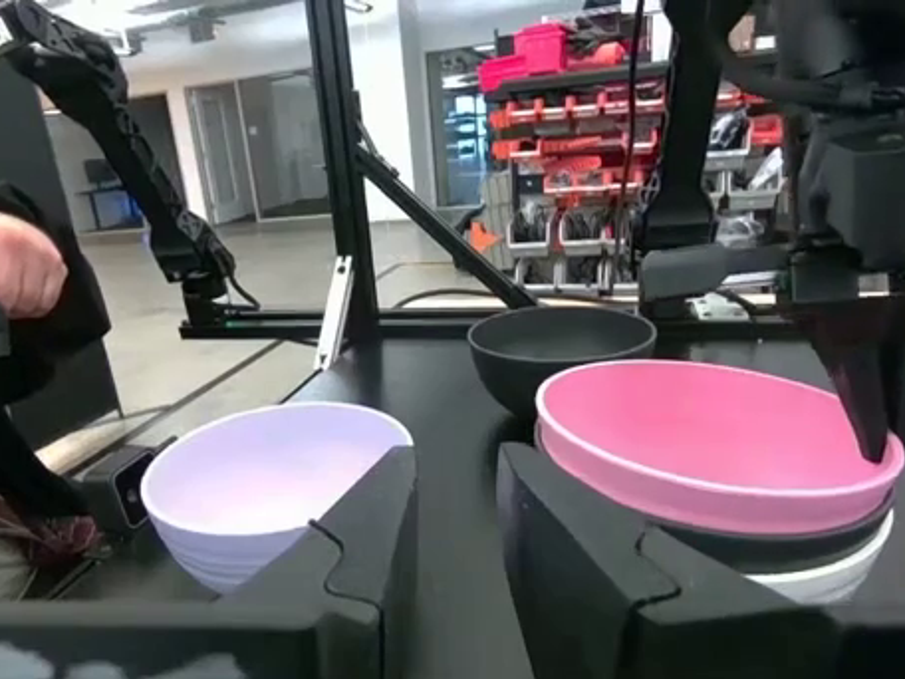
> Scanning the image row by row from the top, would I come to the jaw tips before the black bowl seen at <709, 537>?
Yes.
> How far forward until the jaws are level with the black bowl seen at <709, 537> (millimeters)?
I'd say 107 mm.
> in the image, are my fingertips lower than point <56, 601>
No.
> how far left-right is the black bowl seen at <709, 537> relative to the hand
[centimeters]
Should be 11.0 cm right.
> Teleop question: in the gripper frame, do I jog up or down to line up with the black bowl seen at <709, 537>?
It's down in the gripper's frame.
